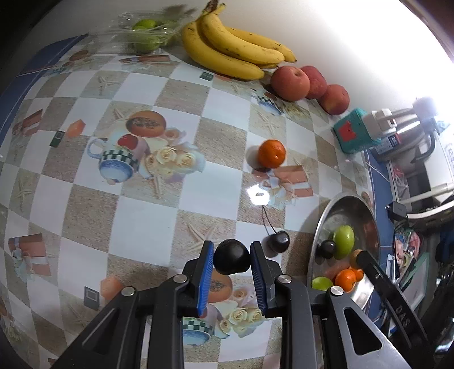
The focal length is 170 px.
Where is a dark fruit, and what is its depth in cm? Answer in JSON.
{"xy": [231, 256], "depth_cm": 10.7}
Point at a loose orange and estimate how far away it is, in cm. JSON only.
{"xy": [271, 153], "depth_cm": 20.1}
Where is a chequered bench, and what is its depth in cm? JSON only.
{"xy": [142, 216], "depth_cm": 16.3}
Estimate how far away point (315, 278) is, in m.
0.218
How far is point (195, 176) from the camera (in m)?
0.191
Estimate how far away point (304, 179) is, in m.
0.247
